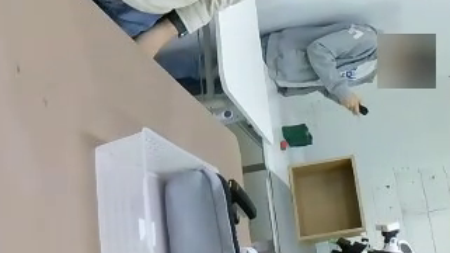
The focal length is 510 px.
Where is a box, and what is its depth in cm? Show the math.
Pixel: (324, 187)
Endpoints: (320, 162), (332, 239)
Size in pixels = sqrt((332 - 320)^2 + (239 - 162)^2) = 78 px
Physical size: about 36.4 cm
Distance = focal length * physical size / size in pixels = 510 * 36.4 / 78 = 238.0 cm
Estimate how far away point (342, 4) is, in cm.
272.7
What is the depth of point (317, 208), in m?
2.372
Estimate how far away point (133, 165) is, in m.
0.574
